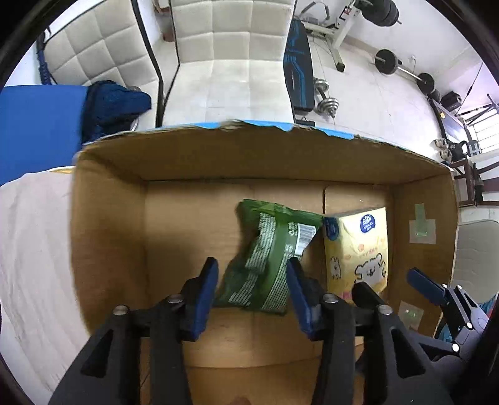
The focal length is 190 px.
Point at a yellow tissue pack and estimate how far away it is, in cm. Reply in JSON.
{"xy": [355, 246], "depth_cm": 15.6}
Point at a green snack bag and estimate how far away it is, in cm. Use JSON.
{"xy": [268, 258], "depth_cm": 15.5}
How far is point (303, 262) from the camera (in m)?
0.203
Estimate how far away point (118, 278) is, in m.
0.130
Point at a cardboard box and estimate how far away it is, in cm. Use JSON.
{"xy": [106, 218], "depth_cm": 11.9}
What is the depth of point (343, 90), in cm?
105.6
